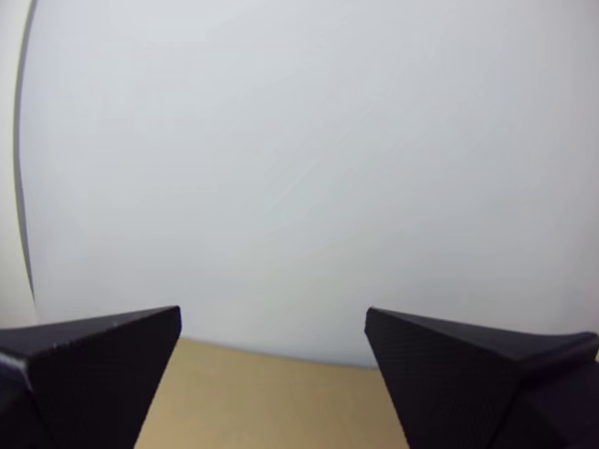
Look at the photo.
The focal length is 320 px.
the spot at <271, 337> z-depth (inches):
24.0
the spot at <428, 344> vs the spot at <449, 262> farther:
spot at <449, 262>
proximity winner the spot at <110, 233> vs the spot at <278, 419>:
spot at <278, 419>
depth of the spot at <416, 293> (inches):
23.1
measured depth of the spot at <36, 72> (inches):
16.5
